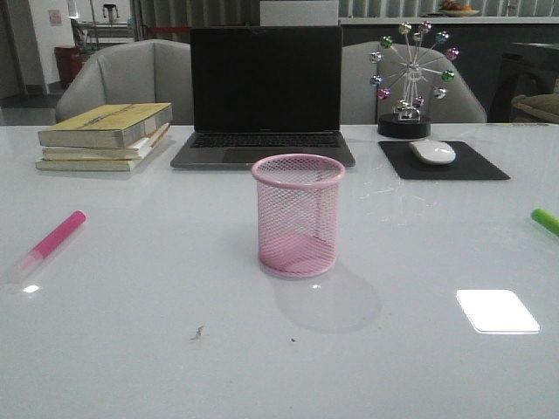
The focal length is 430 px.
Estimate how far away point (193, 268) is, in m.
0.430
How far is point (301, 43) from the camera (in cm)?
84.7
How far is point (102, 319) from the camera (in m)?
0.359
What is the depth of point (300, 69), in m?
0.859
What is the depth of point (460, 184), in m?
0.628
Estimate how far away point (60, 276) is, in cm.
41.7
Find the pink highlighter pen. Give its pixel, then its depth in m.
(77, 219), 0.504 m
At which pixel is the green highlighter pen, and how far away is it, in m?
(535, 214), 0.511 m
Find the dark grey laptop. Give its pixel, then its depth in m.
(258, 93), 0.873 m
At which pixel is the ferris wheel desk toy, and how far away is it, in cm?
(406, 121), 85.6 cm
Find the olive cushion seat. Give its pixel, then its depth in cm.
(548, 103), 154.8 cm
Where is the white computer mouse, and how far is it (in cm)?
(433, 152), 69.1 cm
